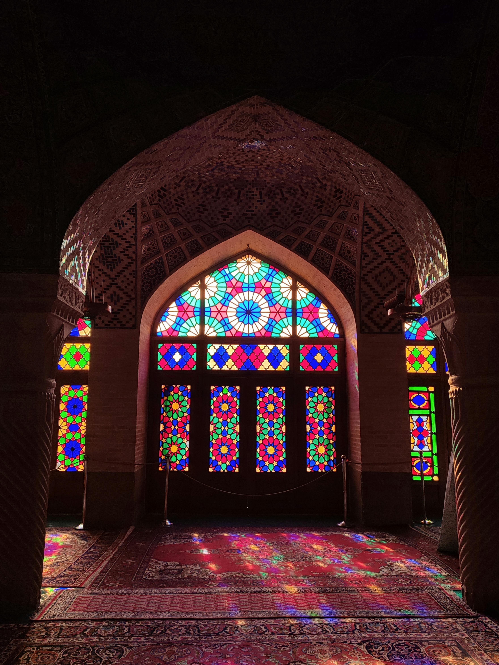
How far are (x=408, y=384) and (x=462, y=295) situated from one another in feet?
15.1

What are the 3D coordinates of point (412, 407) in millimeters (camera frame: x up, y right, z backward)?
(-1389, 3000, -9492)

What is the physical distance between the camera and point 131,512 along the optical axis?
325 inches

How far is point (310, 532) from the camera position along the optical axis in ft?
26.6

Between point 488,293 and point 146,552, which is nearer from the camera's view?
point 488,293

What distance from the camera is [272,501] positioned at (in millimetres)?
9409

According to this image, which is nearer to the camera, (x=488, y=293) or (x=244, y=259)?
(x=488, y=293)

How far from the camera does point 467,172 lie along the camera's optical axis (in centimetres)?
512

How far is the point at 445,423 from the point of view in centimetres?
940

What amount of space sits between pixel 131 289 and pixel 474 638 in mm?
6814

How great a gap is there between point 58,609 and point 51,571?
1.31 meters

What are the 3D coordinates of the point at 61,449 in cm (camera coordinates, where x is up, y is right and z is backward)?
(-209, -336, -925)

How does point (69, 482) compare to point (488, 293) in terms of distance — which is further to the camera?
point (69, 482)

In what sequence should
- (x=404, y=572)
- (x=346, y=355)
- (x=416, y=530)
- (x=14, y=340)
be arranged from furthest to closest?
(x=346, y=355) > (x=416, y=530) > (x=404, y=572) > (x=14, y=340)

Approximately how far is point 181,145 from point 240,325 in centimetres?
478

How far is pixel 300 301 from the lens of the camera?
9.99 meters

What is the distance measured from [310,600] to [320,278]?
18.6 feet

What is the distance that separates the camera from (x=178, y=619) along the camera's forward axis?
4592 millimetres

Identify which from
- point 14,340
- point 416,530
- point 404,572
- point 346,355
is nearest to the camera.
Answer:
point 14,340

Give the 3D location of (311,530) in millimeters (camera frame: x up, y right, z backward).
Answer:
(-3152, 978, -8211)

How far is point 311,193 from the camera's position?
28.2ft

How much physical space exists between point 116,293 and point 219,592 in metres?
5.19

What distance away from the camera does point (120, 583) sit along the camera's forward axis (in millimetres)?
5606
